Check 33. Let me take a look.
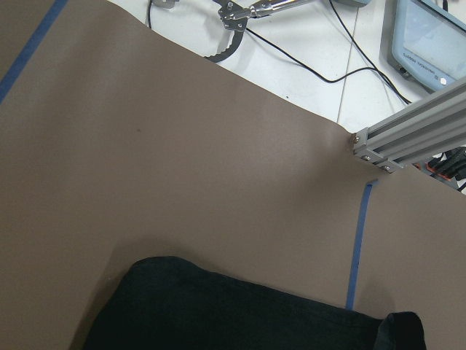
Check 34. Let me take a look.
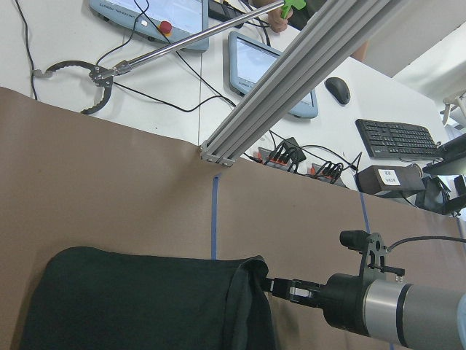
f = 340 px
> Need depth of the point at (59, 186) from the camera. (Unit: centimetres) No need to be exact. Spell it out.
Forty-nine centimetres
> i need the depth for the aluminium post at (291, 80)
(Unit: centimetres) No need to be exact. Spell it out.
Forty-six centimetres
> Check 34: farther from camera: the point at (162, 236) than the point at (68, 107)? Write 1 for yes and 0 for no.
0
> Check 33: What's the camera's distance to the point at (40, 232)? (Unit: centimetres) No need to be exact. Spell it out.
Twenty-eight centimetres
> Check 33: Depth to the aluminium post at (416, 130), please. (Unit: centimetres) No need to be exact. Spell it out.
Thirty-six centimetres
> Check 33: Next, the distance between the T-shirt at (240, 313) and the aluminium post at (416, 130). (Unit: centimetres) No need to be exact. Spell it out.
Twenty-six centimetres
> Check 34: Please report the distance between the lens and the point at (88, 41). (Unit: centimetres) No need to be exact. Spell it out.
Seventy-six centimetres
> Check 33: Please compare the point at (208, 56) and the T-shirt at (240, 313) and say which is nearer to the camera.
The T-shirt at (240, 313)
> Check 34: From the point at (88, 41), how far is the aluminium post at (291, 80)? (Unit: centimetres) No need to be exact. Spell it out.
Fifty-three centimetres
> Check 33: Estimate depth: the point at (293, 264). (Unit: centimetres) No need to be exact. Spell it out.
Thirty-six centimetres
